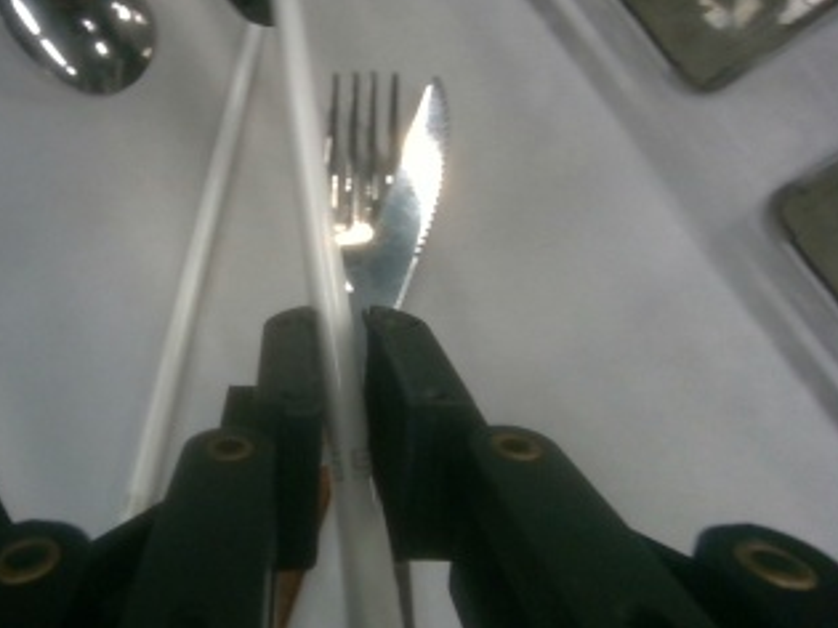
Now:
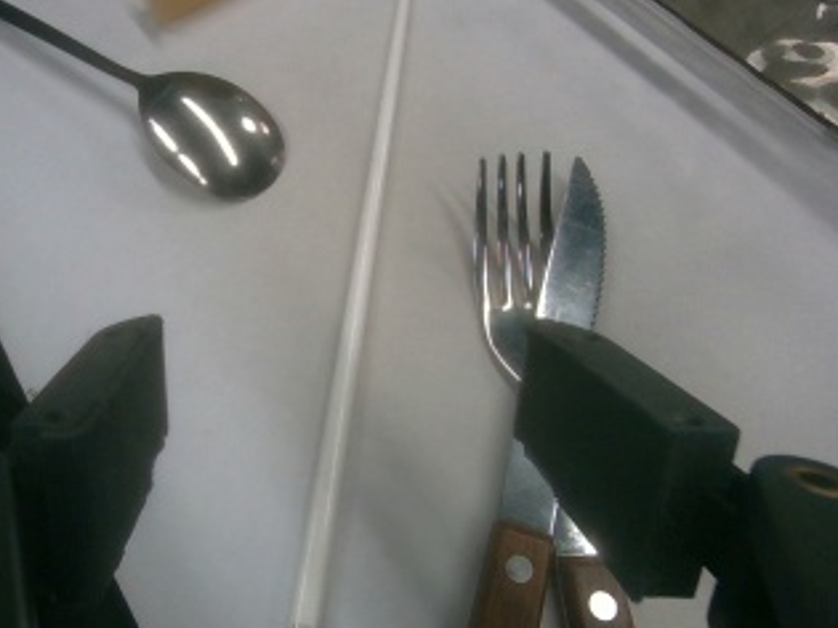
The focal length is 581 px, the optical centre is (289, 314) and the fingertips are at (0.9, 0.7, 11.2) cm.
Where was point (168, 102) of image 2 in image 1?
out of view
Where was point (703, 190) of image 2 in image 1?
[549, 119]
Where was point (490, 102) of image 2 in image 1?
[363, 7]
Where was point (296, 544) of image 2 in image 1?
[136, 426]
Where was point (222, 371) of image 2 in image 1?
[75, 269]
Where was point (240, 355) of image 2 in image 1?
[94, 255]
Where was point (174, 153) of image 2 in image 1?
[35, 35]
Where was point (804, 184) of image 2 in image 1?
[640, 122]
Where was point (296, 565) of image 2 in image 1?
[135, 445]
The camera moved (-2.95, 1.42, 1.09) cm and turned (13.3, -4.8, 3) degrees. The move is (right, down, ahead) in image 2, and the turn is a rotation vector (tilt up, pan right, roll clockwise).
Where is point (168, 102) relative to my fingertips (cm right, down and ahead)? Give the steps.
Match in image 1: out of view, so can't triangulate
Depth ≈ 18.5 cm
Right of the camera = (x - centre x) * depth / focal length = (168 - 289) * 18.5 / 581 = -3.9 cm
Down from the camera = (y - centre y) * depth / focal length = (102 - 314) * 18.5 / 581 = -6.8 cm
From the fingertips = (right, down, depth) - fingertips = (-3.9, -6.8, 18.5) - (0.9, 0.7, 11.2) = (-4.8, -7.5, 7.3) cm
If I closed now, would that point be between the fingertips? no
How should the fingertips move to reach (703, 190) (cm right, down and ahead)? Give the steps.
Match in image 1: (549, 119)
Lens distortion: small
Corrected for the turn = (549, 119) rotated by (-13.3, 4.8, -3) degrees = (587, 242)
Shift in x = 587 - 703 = -116 px
Pixels from centre = 587 - 289 = 298 px
Depth = (focal length * move right - pixels from centre * move ahead) / shift = (581 * (-2.95) - 298 * 1.09) / (-116) = (-1713.95 - 324.82) / (-116) = -2038.77 / (-116) = 17.6 cm
Right of the camera ≈ 12.7 cm
Down from the camera ≈ -3.8 cm
From the fingertips = (right, down, depth) - fingertips = (12.7, -3.8, 17.6) - (0.9, 0.7, 11.2) = (11.8, -4.5, 6.4) cm
If I closed now, would that point be between the fingertips? no
